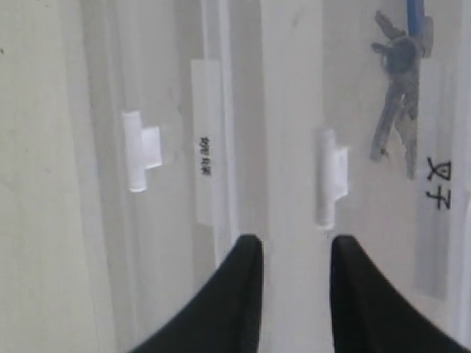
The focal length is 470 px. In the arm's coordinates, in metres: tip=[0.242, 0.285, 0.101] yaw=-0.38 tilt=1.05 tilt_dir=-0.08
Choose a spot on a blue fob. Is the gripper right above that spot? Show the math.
Blue fob: pixel (413, 4)
Where the gripper would land: (42, 207)
Error right in the picture ≈ 0.043 m
Error up in the picture ≈ 0.071 m
Picture right, in the arm's axes = (cos(yaw), sin(yaw)) = (cos(-0.38), sin(-0.38)) = (0.929, -0.371)
Picture up, in the arm's axes = (-sin(yaw), cos(yaw)) = (0.371, 0.929)
Move = error right * picture right + error up * picture up = 0.043 * (0.929, -0.371) + 0.071 * (0.371, 0.929) = (0.066, 0.050) m
Target = tip + move = (0.242, 0.285) + (0.066, 0.050) = (0.308, 0.335) m
Distance to move = sqrt(0.066^2 + 0.050^2) = 0.083 m
Lined up (within 0.02 m)? 0.083 >= 0.02, so no
